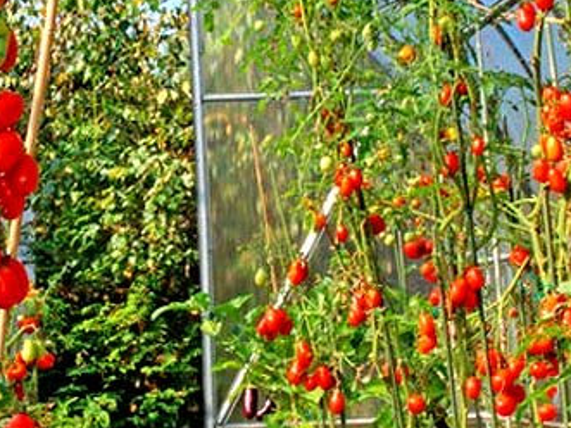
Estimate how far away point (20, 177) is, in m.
1.149
